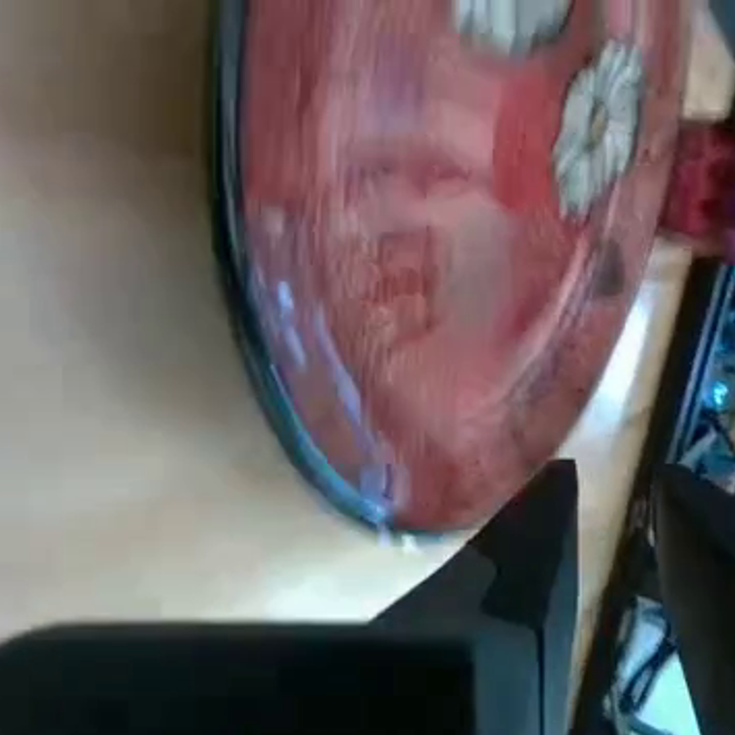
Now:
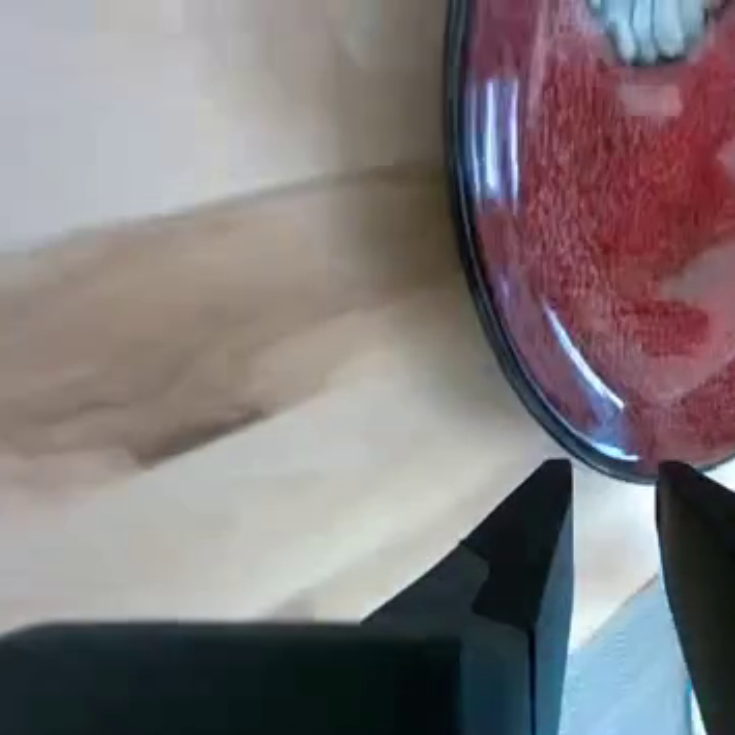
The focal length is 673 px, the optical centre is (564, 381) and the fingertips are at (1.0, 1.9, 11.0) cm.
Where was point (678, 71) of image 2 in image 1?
[500, 75]
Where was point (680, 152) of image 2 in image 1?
[485, 166]
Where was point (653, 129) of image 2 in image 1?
[466, 127]
